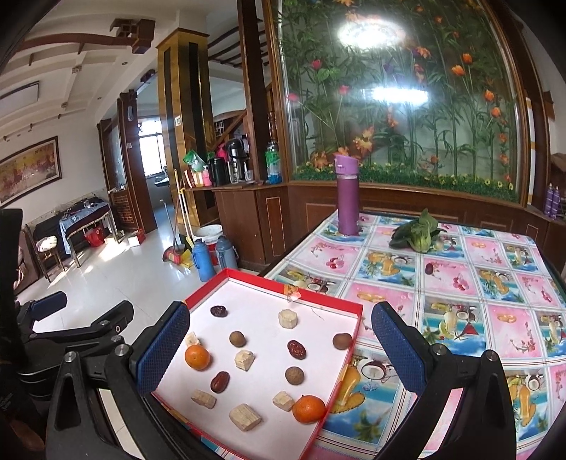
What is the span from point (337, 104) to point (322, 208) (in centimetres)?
73.5

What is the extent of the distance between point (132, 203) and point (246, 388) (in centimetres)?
376.3

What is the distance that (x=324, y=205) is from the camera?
1.467m

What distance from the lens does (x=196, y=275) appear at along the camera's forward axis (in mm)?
1865

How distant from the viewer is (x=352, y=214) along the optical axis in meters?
0.576

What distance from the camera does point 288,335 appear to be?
0.950ft

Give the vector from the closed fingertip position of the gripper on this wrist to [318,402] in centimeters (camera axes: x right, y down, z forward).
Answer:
(3.6, 12.6, 4.2)

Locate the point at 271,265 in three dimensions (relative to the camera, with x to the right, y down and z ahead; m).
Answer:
(-0.023, 0.063, 0.522)

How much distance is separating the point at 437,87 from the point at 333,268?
136.2cm

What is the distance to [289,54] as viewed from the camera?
3.807 ft

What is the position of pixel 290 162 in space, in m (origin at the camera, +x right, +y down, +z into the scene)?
(0.073, -0.556, 1.523)

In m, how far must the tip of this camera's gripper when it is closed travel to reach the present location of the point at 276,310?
0.224

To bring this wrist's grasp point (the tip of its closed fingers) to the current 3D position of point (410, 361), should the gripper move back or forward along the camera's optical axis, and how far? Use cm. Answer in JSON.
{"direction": "back", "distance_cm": 6.0}

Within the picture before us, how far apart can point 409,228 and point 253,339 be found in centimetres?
40.0

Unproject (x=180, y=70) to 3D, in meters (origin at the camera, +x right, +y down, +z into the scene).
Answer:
(-0.968, -1.628, 1.466)

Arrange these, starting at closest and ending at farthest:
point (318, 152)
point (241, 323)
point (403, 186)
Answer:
point (241, 323) < point (403, 186) < point (318, 152)

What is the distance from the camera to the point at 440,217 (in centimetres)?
108.7

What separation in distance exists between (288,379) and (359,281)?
24.9 centimetres

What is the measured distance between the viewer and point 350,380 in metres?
0.216

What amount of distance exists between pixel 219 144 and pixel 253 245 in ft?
3.534

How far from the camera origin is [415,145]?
109.3cm

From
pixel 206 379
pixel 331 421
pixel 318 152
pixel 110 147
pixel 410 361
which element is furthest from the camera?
pixel 110 147

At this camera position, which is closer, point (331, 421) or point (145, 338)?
point (145, 338)

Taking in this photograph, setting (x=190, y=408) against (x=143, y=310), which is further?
(x=143, y=310)

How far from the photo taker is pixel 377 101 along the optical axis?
1.068 metres

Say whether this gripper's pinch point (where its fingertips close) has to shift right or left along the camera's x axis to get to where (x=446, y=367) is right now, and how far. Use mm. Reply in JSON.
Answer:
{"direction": "right", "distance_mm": 62}

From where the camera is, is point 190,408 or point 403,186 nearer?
point 190,408
